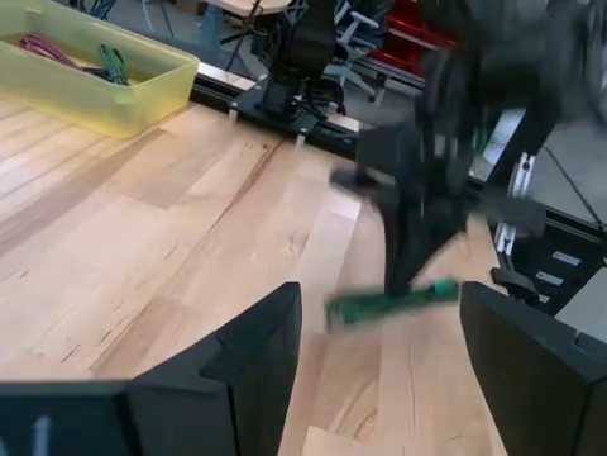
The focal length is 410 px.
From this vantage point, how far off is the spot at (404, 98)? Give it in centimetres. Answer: About 381.9 centimetres.
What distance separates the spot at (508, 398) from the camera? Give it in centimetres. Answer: About 7.8 centimetres.
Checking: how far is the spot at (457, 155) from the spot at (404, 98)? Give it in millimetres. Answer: About 3807 millimetres.
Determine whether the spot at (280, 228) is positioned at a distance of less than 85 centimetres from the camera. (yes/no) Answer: Yes.
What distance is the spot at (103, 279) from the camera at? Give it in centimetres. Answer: About 32.9 centimetres.
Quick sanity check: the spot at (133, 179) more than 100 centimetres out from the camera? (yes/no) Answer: No.
